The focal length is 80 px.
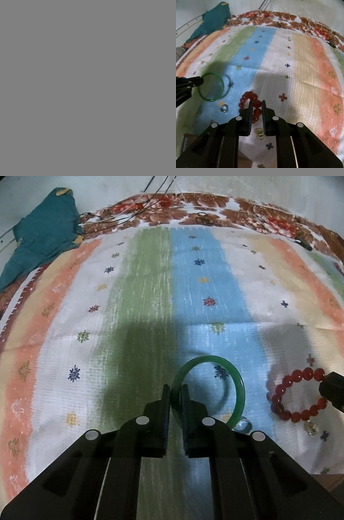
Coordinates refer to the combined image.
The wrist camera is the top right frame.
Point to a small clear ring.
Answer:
(224, 108)

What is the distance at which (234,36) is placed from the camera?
0.37 metres

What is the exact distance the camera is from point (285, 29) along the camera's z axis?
419 mm

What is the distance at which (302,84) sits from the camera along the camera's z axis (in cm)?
19.4

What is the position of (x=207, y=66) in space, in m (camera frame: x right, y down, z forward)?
(-0.208, -0.069, 0.257)

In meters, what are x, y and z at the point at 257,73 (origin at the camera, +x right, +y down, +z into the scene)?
(-0.006, -0.031, 0.222)

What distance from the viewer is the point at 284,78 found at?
0.21 metres

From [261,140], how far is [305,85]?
175mm

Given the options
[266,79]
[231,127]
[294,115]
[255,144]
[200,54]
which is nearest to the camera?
[231,127]

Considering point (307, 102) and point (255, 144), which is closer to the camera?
point (255, 144)

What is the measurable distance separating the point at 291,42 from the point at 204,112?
43.0 centimetres

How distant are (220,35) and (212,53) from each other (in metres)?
0.22

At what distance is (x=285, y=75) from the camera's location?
0.21 meters

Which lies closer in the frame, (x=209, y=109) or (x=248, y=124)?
(x=248, y=124)

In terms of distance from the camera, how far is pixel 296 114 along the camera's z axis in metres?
0.16

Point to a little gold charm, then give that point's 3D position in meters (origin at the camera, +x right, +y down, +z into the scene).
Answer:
(259, 133), at (-0.001, 0.102, 0.143)

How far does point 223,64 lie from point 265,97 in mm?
191

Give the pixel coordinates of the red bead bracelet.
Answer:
(256,103)

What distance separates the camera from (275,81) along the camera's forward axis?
0.667ft

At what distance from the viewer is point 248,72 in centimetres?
22.6
